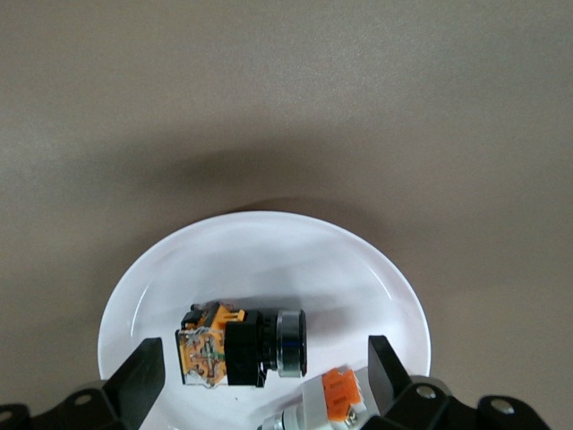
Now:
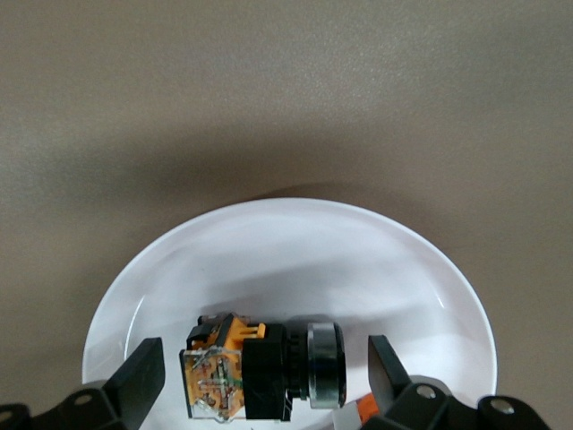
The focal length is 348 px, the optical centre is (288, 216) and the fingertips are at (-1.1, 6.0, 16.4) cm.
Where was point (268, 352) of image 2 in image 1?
[246, 333]
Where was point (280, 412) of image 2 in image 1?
[255, 380]
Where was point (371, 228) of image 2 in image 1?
[331, 235]
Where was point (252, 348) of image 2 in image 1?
[233, 329]
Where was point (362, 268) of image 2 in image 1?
[323, 265]
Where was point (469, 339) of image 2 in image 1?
[410, 322]
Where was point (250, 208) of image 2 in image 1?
[233, 218]
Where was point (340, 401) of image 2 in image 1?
[302, 371]
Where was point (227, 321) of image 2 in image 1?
[214, 308]
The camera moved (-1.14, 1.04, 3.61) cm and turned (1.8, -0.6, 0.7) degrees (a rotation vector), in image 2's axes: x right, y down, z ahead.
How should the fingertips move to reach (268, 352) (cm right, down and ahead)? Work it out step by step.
Same point in image 1: (246, 333)
Lens distortion: small
Without the rotation = (246, 333) rotated by (-1.8, 0.6, -0.7) degrees = (251, 346)
Parallax in x = 251 − 268 = -17 px
Pixels from centre = 251 − 288 = -37 px
Depth = (focal length × move right − pixels from centre × move ahead) ÷ parallax = (348 × (-1.14) − (-37) × 3.61) ÷ (-17) = (-396.72 − (-133.57)) ÷ (-17) = -263.15 ÷ (-17) = 15.5 cm
Right of the camera = (x − centre x) × depth ÷ focal length = (268 − 288) × 15.5 ÷ 348 = -0.9 cm
Down from the camera = (y − centre y) × depth ÷ focal length = (352 − 216) × 15.5 ÷ 348 = 6.1 cm
Offset = (right, down, depth) − fingertips = (-0.9, 6.1, 15.5) − (-1.1, 6.0, 16.4) = (0.2, 0.1, -0.9) cm
Between the fingers? yes
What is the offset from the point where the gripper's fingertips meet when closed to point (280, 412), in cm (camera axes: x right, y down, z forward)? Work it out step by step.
Same point in image 1: (255, 380)
Lens distortion: small
Without the rotation = (255, 380) rotated by (-1.8, 0.6, -0.7) degrees = (260, 394)
Parallax in x = 260 − 280 = -20 px
Pixels from centre = 260 − 288 = -28 px
Depth = (focal length × move right − pixels from centre × move ahead) ÷ parallax = (348 × (-1.14) − (-28) × 3.61) ÷ (-20) = (-396.72 − (-101.08)) ÷ (-20) = -295.64 ÷ (-20) = 14.8 cm
Right of the camera = (x − centre x) × depth ÷ focal length = (280 − 288) × 14.8 ÷ 348 = -0.3 cm
Down from the camera = (y − centre y) × depth ÷ focal length = (412 − 216) × 14.8 ÷ 348 = 8.3 cm
Offset = (right, down, depth) − fingertips = (-0.3, 8.3, 14.8) − (-1.1, 6.0, 16.4) = (0.8, 2.3, -1.6) cm
Between the fingers? no
